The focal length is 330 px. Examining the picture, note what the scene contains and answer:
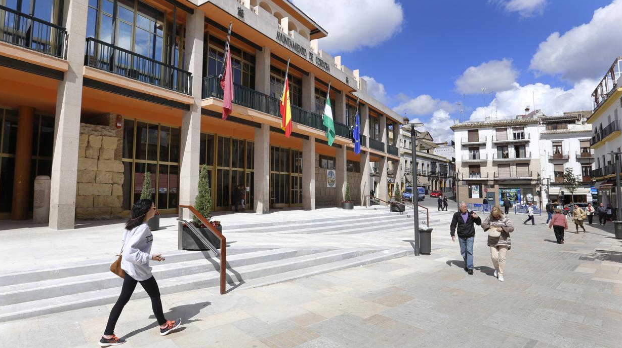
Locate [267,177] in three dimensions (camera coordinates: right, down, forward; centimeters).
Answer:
(-226, 16, 1689)

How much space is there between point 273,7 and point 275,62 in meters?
4.78

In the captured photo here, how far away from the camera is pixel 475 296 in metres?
6.00

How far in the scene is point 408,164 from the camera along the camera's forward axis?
203ft

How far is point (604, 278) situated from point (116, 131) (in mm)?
16584

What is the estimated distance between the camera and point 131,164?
14.1 m

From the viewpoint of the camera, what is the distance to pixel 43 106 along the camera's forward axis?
40.4ft

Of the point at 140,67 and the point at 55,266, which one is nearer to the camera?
the point at 55,266

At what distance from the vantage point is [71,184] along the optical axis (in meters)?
10.0

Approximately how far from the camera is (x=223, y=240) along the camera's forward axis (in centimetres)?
578

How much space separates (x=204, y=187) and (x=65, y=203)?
518 cm

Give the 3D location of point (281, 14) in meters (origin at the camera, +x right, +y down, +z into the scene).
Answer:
(-1.98, -10.77, 22.02)

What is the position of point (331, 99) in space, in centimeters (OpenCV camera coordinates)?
(163, -585, 2541)

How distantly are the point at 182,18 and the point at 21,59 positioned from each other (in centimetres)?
700

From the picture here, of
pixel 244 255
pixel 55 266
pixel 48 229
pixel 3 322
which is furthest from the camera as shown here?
pixel 48 229

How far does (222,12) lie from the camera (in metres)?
14.2

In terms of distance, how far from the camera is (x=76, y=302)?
15.8ft

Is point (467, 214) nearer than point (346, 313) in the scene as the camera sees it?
No

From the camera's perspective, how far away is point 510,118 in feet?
169

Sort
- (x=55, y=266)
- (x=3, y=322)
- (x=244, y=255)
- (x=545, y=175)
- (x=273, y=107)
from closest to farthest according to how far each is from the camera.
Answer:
(x=3, y=322)
(x=55, y=266)
(x=244, y=255)
(x=273, y=107)
(x=545, y=175)

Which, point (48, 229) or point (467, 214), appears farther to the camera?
point (48, 229)

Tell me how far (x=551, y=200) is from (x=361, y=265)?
167 feet

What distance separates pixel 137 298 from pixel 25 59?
844 centimetres
